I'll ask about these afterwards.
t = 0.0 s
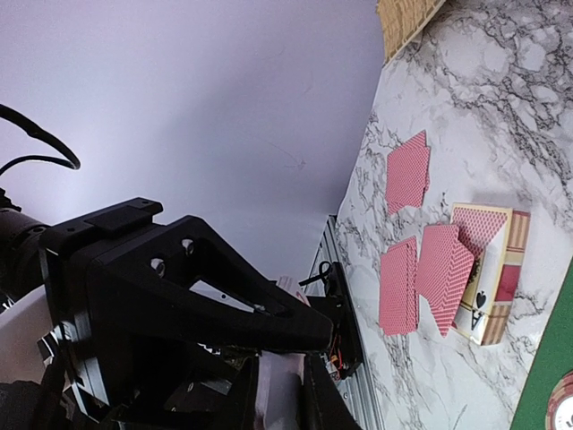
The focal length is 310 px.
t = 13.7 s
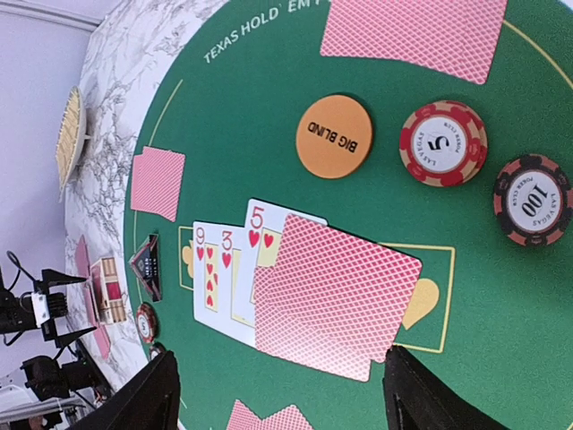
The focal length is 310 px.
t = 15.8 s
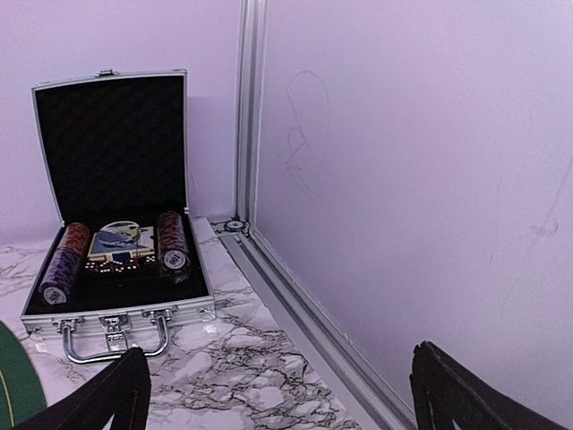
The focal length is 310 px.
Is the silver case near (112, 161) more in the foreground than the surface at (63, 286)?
Nope

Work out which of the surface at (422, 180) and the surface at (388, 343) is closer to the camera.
The surface at (422, 180)

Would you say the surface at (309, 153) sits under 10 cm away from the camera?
Nope

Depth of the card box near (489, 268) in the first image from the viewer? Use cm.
16.5 cm

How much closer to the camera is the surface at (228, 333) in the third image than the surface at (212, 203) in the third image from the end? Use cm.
31.1 cm

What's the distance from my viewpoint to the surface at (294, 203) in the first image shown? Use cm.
60.7 cm

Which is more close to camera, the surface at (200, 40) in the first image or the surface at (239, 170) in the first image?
The surface at (200, 40) in the first image

